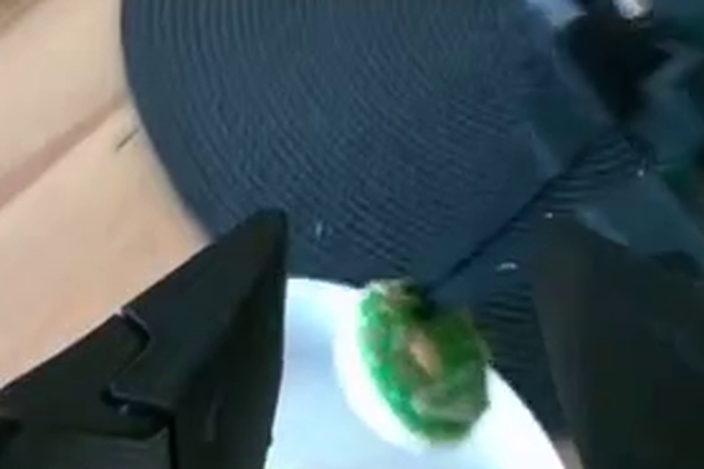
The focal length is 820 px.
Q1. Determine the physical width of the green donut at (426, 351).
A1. 32 mm

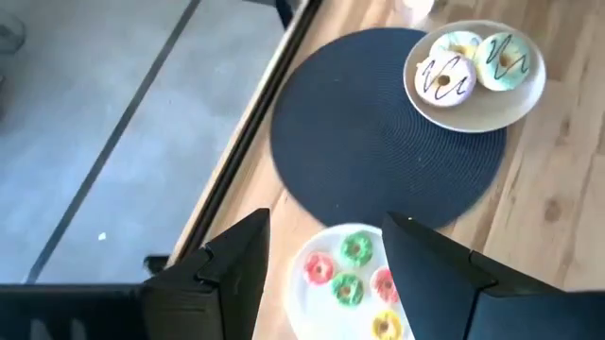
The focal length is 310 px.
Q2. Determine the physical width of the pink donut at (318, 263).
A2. 45 mm

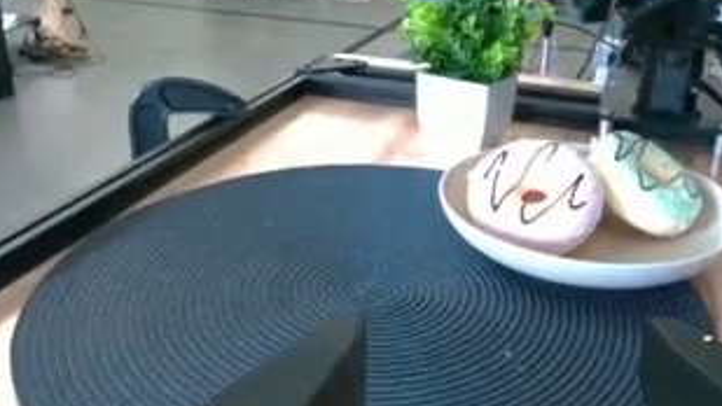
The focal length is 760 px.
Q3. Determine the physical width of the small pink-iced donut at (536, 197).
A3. 88 mm

